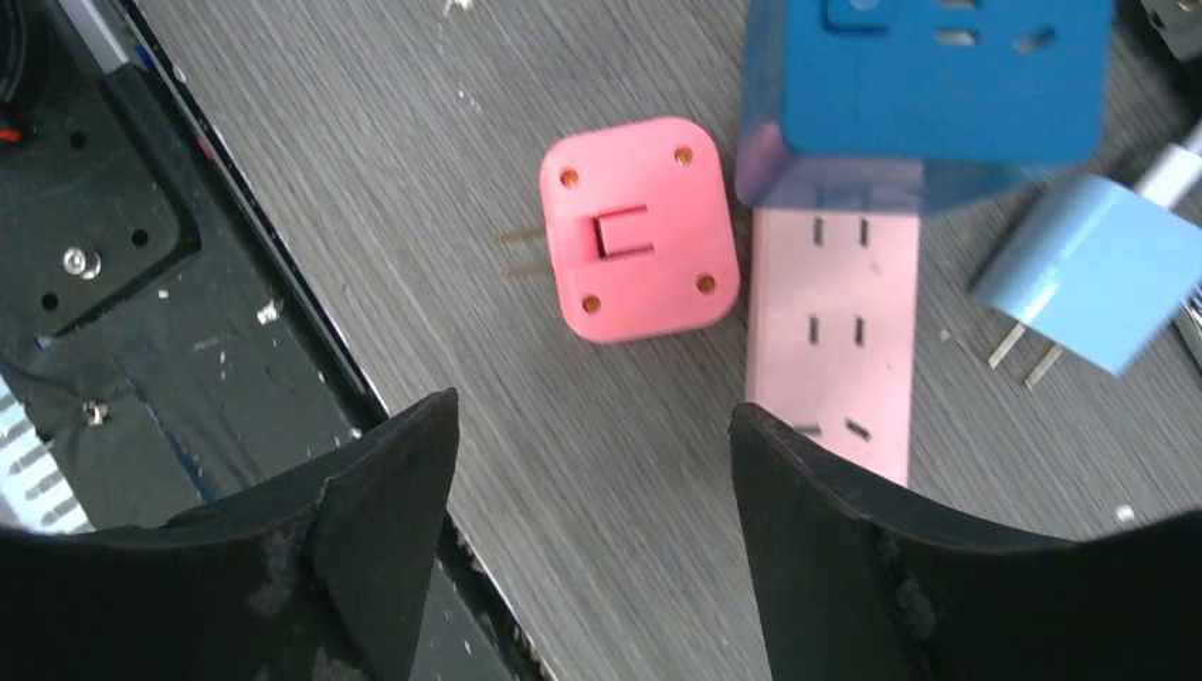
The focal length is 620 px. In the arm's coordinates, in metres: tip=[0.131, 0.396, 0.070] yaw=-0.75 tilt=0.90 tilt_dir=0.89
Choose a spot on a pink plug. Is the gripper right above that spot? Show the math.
Pink plug: at (641, 230)
Where the gripper would land: (610, 395)
Gap right in the picture: about 0.010 m
Gap up in the picture: about 0.052 m
Picture right, in the arm's axes = (cos(yaw), sin(yaw)) = (cos(-0.75), sin(-0.75)) = (0.732, -0.682)
Picture up, in the arm's axes = (-sin(yaw), cos(yaw)) = (0.682, 0.732)
Move = gap right * picture right + gap up * picture up = 0.010 * (0.732, -0.682) + 0.052 * (0.682, 0.732) = (0.043, 0.031) m
New position = tip + move = (0.131, 0.396) + (0.043, 0.031) = (0.174, 0.427) m
Length of the move = sqrt(0.043^2 + 0.031^2) = 0.053 m
Lined up (within 0.02 m)? 0.053 >= 0.02, so no
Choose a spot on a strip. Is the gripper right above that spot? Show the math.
Strip: at (829, 348)
Where the gripper would land: (610, 395)
Gap right in the picture: about 0.064 m
Gap up in the picture: about 0.016 m
Picture right, in the arm's axes = (cos(yaw), sin(yaw)) = (cos(-0.75), sin(-0.75)) = (0.732, -0.682)
Picture up, in the arm's axes = (-sin(yaw), cos(yaw)) = (0.682, 0.732)
Move = gap right * picture right + gap up * picture up = 0.064 * (0.732, -0.682) + 0.016 * (0.682, 0.732) = (0.058, -0.032) m
New position = tip + move = (0.131, 0.396) + (0.058, -0.032) = (0.189, 0.364) m
Length of the move = sqrt(0.058^2 + (-0.032)^2) = 0.066 m
Lined up (within 0.02 m)? 0.066 >= 0.02, so no
